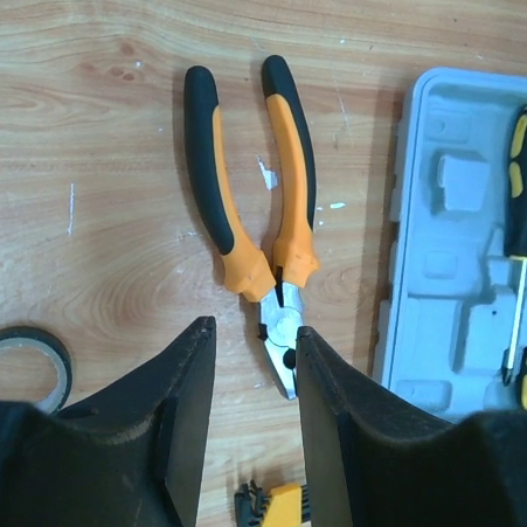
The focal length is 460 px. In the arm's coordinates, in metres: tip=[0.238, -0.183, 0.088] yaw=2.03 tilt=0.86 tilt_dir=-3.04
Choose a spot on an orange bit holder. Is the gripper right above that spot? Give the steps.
Orange bit holder: at (272, 511)
Spot straight below the gripper: (195, 300)
Error right in the picture ≈ 0.040 m
Error up in the picture ≈ -0.111 m
Picture right, in the arm's axes = (cos(yaw), sin(yaw)) = (cos(2.03), sin(2.03)) = (-0.443, 0.896)
Picture up, in the arm's axes = (-sin(yaw), cos(yaw)) = (-0.896, -0.443)
Move = error right × picture right + error up × picture up = 0.040 × (-0.443, 0.896) + (-0.111) × (-0.896, -0.443) = (0.082, 0.085) m
Goal = tip + move = (0.238, -0.183) + (0.082, 0.085) = (0.320, -0.098) m
Distance to move = √(0.082² + 0.085²) = 0.118 m
Lined up (within 0.02 m)? 0.118 ≥ 0.02, so no
